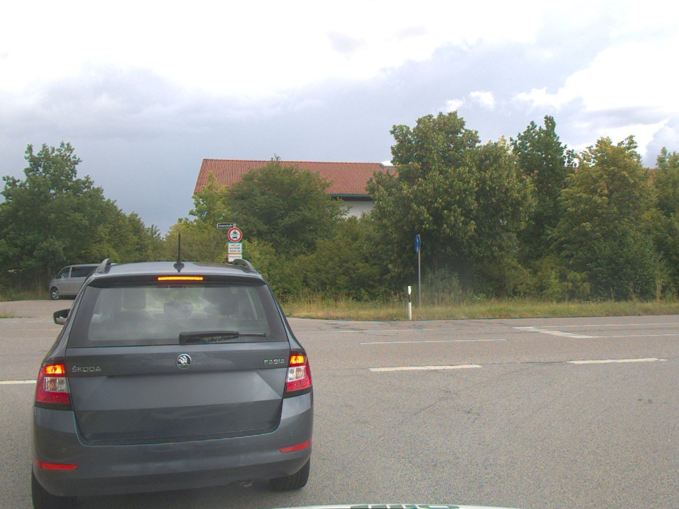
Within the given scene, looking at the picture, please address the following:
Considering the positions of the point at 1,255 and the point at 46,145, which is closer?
the point at 1,255

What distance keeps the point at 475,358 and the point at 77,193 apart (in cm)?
3850

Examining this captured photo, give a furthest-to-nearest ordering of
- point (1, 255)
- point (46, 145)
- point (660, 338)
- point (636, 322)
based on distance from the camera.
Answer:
point (46, 145) → point (1, 255) → point (636, 322) → point (660, 338)

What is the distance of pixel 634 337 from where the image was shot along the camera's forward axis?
13.7 meters

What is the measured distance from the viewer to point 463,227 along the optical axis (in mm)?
28660

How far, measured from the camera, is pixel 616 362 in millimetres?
9988

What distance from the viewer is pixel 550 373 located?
29.5ft

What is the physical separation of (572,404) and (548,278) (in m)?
26.2

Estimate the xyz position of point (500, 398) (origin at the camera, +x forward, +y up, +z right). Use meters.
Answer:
(7.46, -1.51, 1.77)

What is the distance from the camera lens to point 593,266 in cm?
3012

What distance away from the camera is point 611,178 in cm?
3188

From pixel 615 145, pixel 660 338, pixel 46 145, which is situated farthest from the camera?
pixel 46 145

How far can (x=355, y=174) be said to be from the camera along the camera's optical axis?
5390 cm

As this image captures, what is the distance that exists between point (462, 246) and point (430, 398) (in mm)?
22969

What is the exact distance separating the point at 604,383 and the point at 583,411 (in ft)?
5.51

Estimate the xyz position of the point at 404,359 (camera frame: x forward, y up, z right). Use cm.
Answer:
(1081, -158, 103)

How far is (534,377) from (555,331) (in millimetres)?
7217

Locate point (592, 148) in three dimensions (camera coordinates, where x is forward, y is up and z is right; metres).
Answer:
(32.12, 4.82, 12.03)

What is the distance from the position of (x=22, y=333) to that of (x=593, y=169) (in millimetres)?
24791

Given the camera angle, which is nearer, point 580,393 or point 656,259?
point 580,393

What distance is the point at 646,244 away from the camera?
30.0 meters

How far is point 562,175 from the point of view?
3758 centimetres

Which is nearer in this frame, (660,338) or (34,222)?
(660,338)
